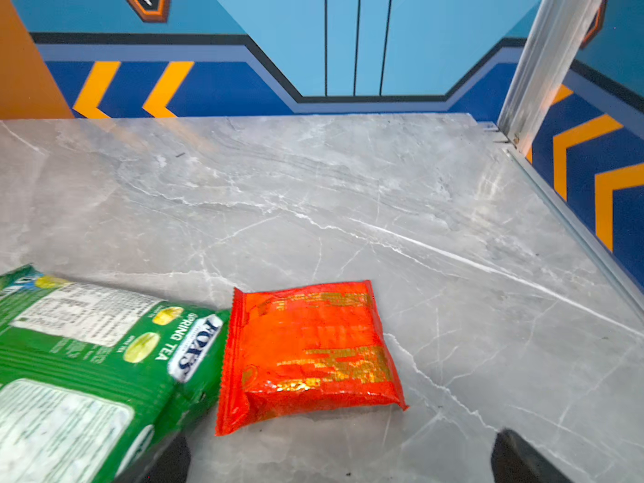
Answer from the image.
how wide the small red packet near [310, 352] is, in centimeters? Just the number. 9.2
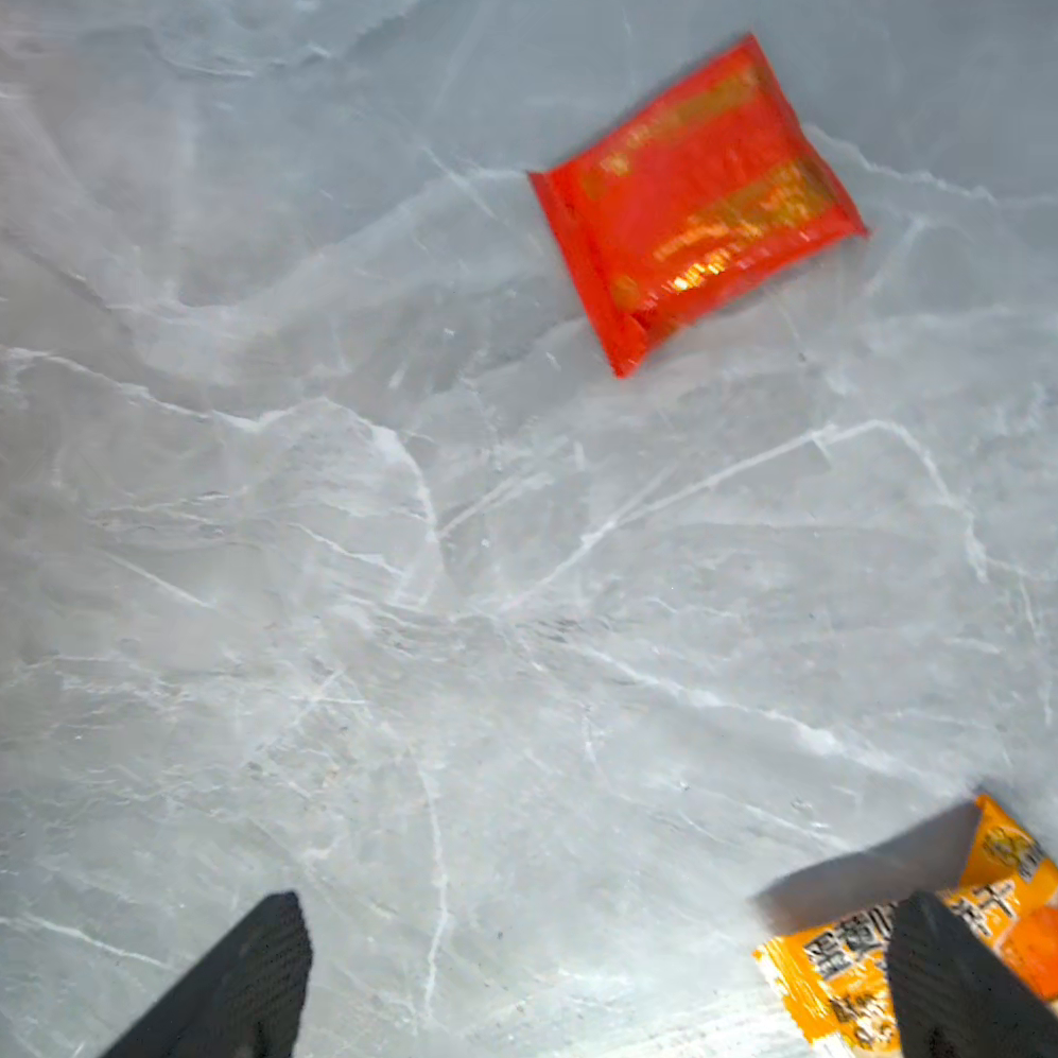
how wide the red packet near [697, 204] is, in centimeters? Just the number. 9.1
